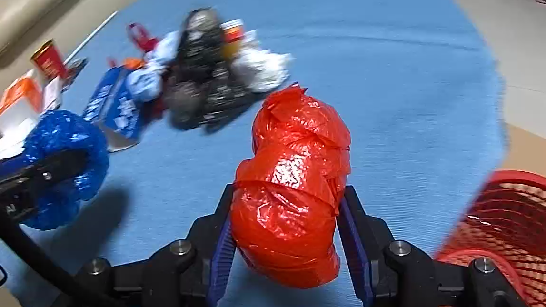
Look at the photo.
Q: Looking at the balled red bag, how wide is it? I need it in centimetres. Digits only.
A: 4.0
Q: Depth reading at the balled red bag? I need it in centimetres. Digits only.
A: 9.4
